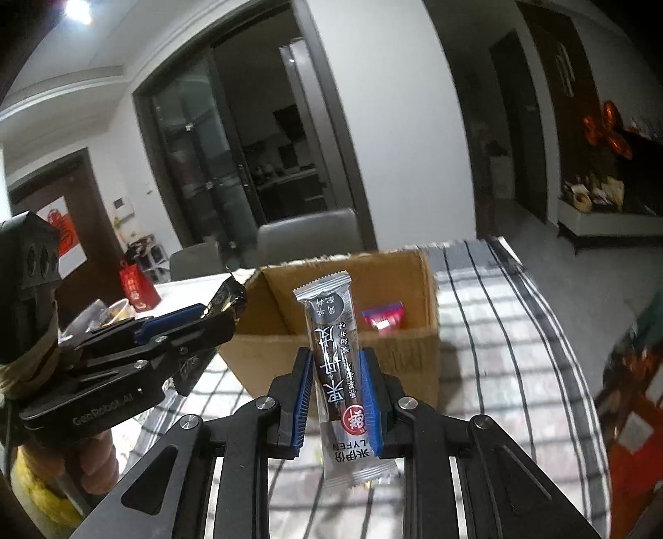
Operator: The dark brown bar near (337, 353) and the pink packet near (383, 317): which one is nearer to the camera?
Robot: Closer: the dark brown bar
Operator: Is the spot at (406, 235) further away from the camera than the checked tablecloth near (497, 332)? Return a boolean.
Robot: true
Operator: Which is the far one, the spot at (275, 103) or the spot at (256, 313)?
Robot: The spot at (275, 103) lies farther out.
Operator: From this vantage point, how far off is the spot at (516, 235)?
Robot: Roughly 74.9 inches.
